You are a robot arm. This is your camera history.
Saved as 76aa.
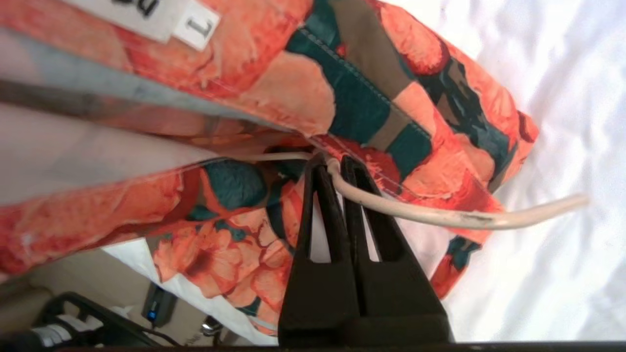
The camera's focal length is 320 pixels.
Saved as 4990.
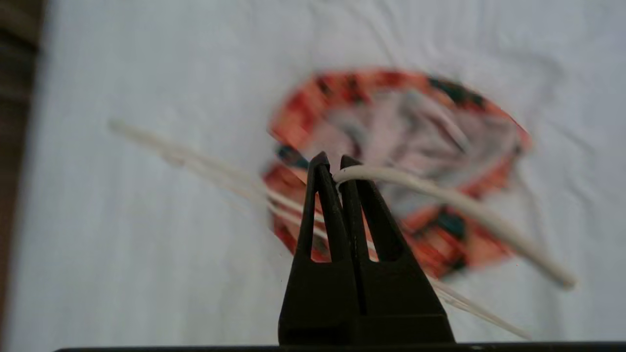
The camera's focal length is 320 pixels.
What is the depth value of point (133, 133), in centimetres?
~58.5 cm

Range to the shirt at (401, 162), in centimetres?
~40.3 cm

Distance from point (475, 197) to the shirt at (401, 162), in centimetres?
~10.5 cm

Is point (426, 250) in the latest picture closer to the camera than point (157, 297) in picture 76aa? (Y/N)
Y

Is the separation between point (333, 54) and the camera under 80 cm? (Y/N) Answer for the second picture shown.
Y

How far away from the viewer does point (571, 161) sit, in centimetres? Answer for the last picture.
~40.0 cm

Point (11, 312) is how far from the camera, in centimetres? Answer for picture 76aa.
~126.1 cm

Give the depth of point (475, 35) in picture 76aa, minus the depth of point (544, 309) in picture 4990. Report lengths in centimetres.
-8.0 cm

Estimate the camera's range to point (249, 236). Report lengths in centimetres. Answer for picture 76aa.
~40.3 cm

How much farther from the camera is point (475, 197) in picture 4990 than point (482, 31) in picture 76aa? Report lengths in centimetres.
8.9 cm

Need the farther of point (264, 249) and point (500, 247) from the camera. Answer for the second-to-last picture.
point (264, 249)

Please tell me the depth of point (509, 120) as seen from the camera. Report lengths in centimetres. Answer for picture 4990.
~39.9 cm

